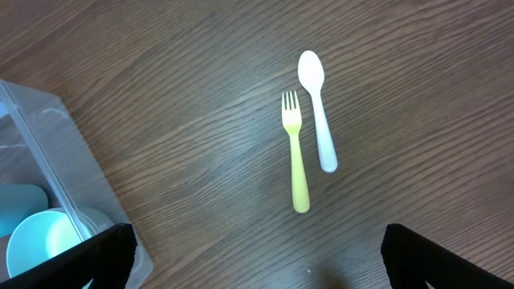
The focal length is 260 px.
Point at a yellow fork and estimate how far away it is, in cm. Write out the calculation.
Position in the image: (291, 115)
Edge pixels: (288, 91), (304, 212)
Size in pixels = √((304 - 288)² + (212 - 91)²) = 122 px
Real size ≈ 16.3 cm
Depth = focal length · real size / size in pixels = 260 · 16.3 / 122 = 34.7 cm
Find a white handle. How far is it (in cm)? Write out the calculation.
Position in the image: (325, 144)
Edge pixels: (315, 94), (330, 172)
Size in pixels = √((330 - 315)² + (172 - 94)²) = 79 px
Real size ≈ 10.4 cm
Depth = focal length · real size / size in pixels = 260 · 10.4 / 79 = 34.2 cm
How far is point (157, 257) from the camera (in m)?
0.37
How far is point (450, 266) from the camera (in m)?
0.06
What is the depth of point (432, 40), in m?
0.34
